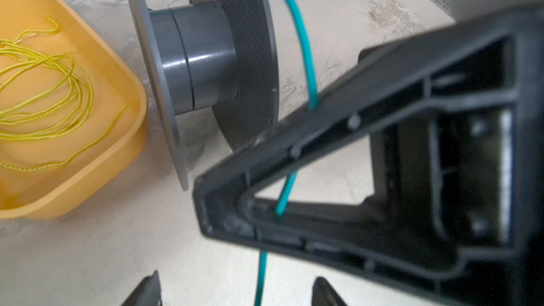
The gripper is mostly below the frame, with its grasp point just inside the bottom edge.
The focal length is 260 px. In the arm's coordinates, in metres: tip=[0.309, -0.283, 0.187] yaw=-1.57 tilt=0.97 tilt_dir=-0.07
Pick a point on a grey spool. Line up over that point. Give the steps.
Grey spool: at (207, 43)
Going straight down, the gripper lands at: (214, 296)
Gap right in the image ≈ -0.015 m
Gap up in the image ≈ 0.136 m
Image right, in the arm's axes = (cos(yaw), sin(yaw)) = (cos(-1.57), sin(-1.57)) = (0.001, -1.000)
Image up, in the arm's axes = (-sin(yaw), cos(yaw)) = (1.000, 0.001)
Move = gap right * image right + gap up * image up = -0.015 * (0.001, -1.000) + 0.136 * (1.000, 0.001) = (0.136, 0.015) m
Goal = tip + move = (0.309, -0.283) + (0.136, 0.015) = (0.445, -0.268) m
Length of the move = sqrt(0.136^2 + 0.015^2) = 0.137 m
Already lined up (within 0.02 m)? 0.137 >= 0.02, so no
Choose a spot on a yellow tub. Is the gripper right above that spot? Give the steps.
Yellow tub: at (2, 8)
Going straight down, the gripper lands at: (214, 296)
Gap right in the image ≈ -0.258 m
Gap up in the image ≈ 0.277 m
Image right, in the arm's axes = (cos(yaw), sin(yaw)) = (cos(-1.57), sin(-1.57)) = (0.001, -1.000)
Image up, in the arm's axes = (-sin(yaw), cos(yaw)) = (1.000, 0.001)
Move = gap right * image right + gap up * image up = -0.258 * (0.001, -1.000) + 0.277 * (1.000, 0.001) = (0.277, 0.258) m
Goal = tip + move = (0.309, -0.283) + (0.277, 0.258) = (0.586, -0.025) m
Length of the move = sqrt(0.277^2 + 0.258^2) = 0.379 m
Lined up (within 0.02 m)? 0.379 >= 0.02, so no
